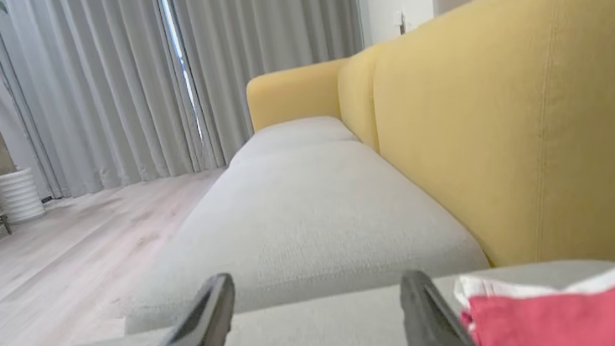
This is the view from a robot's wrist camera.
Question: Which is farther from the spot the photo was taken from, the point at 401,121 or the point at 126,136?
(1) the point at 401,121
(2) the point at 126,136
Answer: (2) the point at 126,136

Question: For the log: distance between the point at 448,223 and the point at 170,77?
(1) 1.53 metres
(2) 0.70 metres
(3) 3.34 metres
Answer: (3) 3.34 metres

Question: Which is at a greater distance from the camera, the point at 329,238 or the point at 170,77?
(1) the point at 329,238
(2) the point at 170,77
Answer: (2) the point at 170,77

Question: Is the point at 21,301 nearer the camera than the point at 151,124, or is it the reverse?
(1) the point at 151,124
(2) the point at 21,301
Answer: (2) the point at 21,301

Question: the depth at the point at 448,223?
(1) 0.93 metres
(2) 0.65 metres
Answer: (2) 0.65 metres

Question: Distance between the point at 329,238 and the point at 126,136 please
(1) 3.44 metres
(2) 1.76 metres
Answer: (1) 3.44 metres

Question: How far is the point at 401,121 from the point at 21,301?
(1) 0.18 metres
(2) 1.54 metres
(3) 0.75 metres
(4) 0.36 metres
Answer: (2) 1.54 metres

